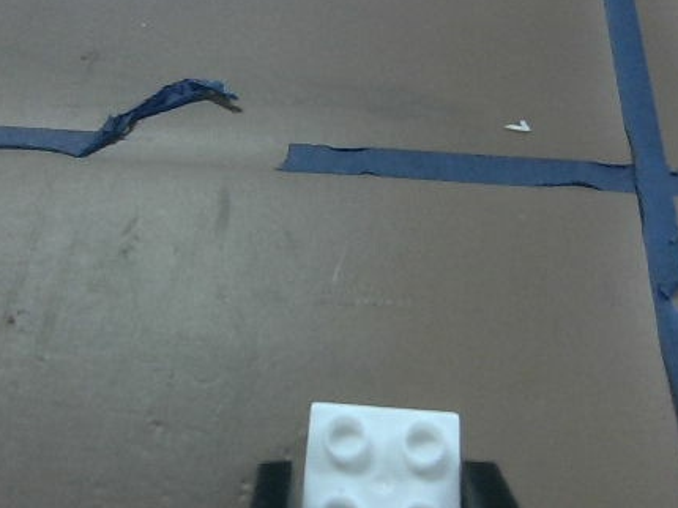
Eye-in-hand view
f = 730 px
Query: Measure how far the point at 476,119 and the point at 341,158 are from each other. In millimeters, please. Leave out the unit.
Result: 43
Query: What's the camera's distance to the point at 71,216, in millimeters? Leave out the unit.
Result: 203
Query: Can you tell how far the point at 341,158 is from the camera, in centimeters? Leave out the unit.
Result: 21.3
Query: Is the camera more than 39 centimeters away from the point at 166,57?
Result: nope
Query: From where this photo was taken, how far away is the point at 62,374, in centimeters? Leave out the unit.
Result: 18.1
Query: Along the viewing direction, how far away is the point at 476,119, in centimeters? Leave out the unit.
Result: 22.0
